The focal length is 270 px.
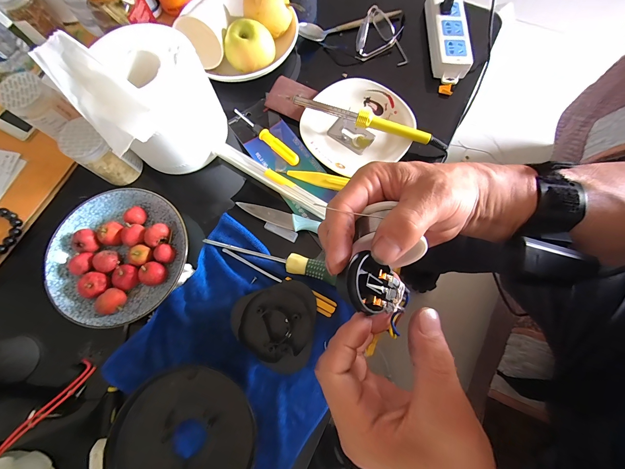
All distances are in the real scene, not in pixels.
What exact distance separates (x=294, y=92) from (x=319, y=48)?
11.2 cm

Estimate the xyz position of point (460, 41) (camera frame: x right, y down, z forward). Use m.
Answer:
(0.238, -0.311, 0.441)

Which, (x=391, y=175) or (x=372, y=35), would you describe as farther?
(x=372, y=35)

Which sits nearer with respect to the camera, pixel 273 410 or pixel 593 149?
pixel 273 410

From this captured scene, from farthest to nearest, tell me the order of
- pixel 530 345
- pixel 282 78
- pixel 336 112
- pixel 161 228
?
pixel 530 345 > pixel 282 78 > pixel 336 112 > pixel 161 228

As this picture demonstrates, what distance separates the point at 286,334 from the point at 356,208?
22.1 centimetres

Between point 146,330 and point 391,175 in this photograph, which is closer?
point 391,175

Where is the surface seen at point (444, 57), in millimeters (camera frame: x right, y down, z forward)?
(210, -282, 434)

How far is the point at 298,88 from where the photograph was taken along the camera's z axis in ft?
1.44

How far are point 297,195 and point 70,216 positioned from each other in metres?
0.30

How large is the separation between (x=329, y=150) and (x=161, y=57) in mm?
238

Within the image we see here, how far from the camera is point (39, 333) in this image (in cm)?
43.3

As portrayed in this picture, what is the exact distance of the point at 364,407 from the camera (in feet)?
0.53

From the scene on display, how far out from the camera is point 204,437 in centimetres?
32.3

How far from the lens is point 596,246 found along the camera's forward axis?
0.23 meters

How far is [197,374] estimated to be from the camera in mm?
333

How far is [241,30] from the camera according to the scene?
402 mm

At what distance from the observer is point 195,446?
1.046ft

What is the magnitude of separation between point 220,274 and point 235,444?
0.653 ft

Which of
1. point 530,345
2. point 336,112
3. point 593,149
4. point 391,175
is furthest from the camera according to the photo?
point 593,149

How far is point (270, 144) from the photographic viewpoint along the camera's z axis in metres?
0.42

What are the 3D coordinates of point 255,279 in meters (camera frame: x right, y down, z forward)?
(-0.077, 0.060, 0.368)

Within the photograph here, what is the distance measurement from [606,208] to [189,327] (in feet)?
1.44
